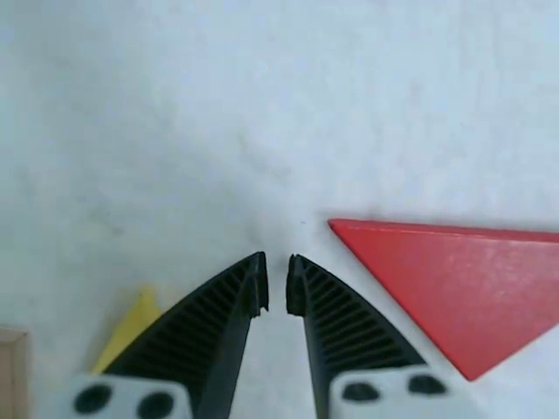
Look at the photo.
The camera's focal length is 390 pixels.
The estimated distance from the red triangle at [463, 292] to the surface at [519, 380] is 0.04 meters.
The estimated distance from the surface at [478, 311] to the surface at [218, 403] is 0.08 meters.
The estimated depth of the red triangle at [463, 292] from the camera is 0.12 meters.
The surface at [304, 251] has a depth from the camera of 0.12 meters.
